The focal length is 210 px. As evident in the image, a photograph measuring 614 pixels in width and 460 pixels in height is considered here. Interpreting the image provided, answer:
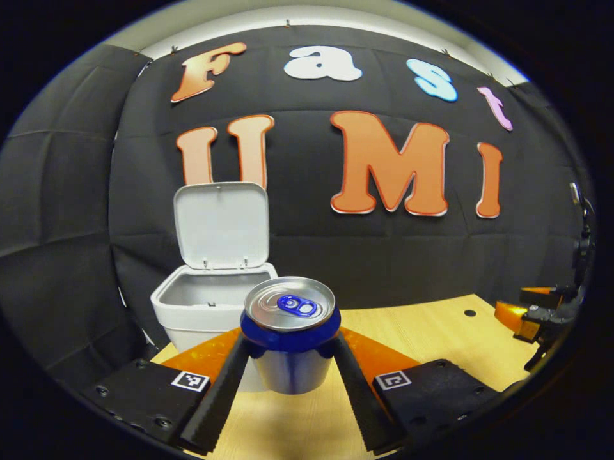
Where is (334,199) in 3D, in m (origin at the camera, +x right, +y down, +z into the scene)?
(0.074, -0.093, 0.540)

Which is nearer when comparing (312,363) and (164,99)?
(312,363)

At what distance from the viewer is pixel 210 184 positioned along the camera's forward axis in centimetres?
37.6

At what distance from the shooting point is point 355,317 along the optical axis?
25.04 inches

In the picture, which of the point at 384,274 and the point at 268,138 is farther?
the point at 384,274

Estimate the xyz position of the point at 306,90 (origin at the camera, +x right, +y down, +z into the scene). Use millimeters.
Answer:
(11, -467, 464)

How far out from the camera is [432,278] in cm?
61.6

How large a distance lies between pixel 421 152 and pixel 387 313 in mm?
613

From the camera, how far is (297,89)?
465 millimetres

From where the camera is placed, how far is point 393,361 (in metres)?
0.074

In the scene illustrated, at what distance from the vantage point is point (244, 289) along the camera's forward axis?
45.5 cm

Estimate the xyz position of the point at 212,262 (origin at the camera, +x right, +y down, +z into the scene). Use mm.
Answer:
(-213, 84, 420)

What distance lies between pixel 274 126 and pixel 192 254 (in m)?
0.438

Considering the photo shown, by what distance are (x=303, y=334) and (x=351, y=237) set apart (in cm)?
50.5

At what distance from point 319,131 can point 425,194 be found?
0.365 meters

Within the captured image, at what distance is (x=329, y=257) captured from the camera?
60.2cm

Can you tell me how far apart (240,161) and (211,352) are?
0.548 metres

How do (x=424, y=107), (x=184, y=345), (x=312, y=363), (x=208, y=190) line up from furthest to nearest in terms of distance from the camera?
(x=424, y=107), (x=208, y=190), (x=184, y=345), (x=312, y=363)

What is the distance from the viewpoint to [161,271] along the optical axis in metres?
0.597

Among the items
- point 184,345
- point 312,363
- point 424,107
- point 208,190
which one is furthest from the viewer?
point 424,107

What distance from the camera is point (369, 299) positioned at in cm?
65.2

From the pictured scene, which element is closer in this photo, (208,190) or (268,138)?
(208,190)

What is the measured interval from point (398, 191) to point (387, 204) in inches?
2.13
